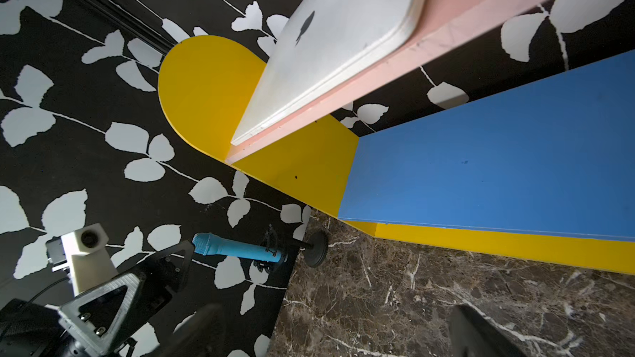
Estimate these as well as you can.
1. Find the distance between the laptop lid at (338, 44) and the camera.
0.156 meters from the camera.
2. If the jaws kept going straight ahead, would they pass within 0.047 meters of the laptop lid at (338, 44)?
No
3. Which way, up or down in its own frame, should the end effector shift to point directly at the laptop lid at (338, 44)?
You'd move up.
